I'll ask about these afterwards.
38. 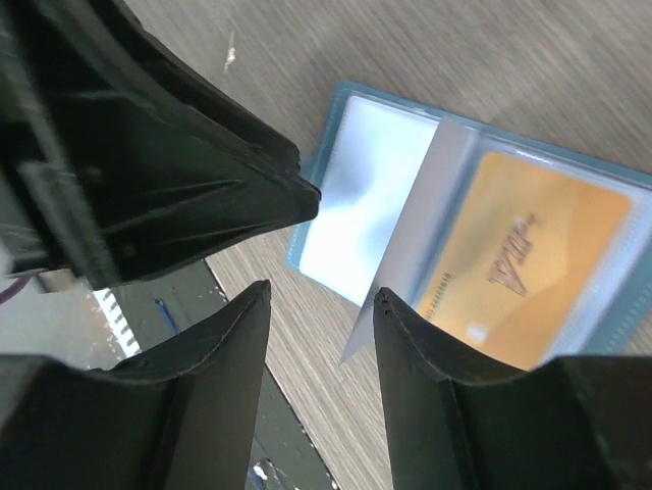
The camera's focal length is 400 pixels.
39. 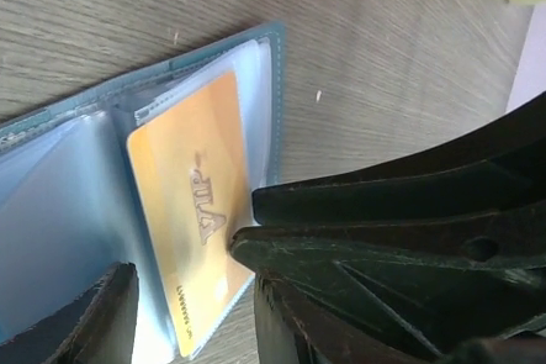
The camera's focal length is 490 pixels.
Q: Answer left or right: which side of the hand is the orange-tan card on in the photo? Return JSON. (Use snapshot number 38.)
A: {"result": "right"}
